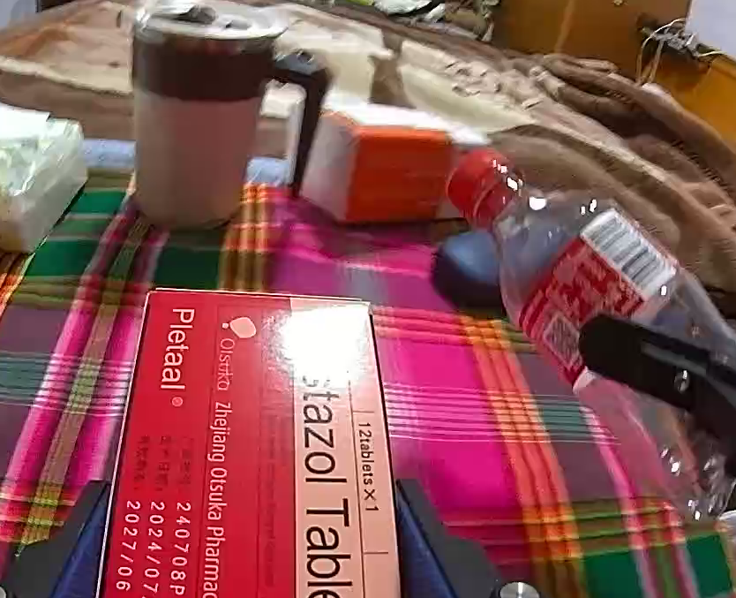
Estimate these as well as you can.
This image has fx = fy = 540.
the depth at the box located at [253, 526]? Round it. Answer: Approximately 9 cm.
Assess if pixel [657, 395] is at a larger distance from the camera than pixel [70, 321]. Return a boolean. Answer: False
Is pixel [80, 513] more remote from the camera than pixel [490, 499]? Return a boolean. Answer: False
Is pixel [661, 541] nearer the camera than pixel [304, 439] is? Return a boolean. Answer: False
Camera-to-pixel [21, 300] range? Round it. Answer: 24 cm or so.
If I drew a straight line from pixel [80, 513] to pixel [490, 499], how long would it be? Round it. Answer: 18 cm or so.
